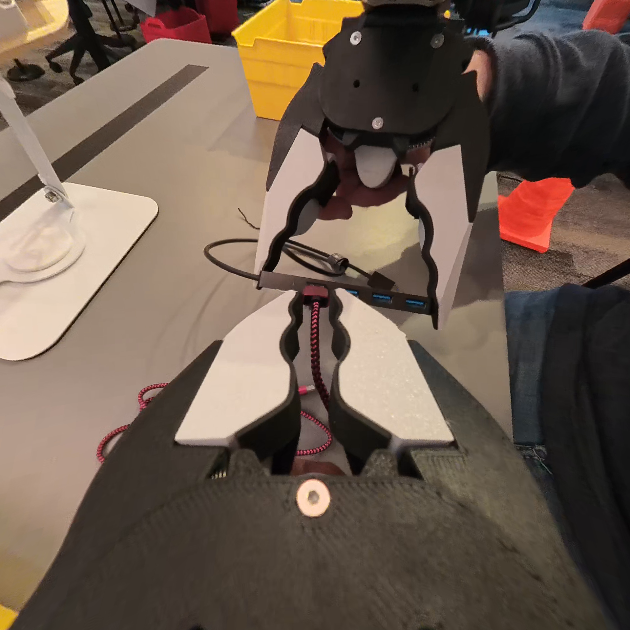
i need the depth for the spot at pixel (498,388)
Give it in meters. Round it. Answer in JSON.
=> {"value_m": 0.23}
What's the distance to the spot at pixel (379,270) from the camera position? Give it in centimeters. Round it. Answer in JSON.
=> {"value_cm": 29}
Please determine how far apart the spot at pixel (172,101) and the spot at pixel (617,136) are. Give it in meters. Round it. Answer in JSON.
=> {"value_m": 0.61}
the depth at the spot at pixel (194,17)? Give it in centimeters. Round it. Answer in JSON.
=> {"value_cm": 204}
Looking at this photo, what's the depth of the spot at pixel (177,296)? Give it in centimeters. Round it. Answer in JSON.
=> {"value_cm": 27}
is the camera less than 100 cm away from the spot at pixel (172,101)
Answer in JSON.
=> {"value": true}
